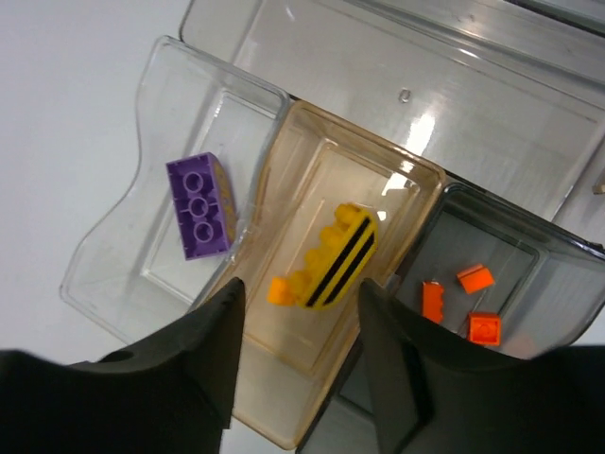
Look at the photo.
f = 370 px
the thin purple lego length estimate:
6.2 cm
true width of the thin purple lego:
3.6 cm
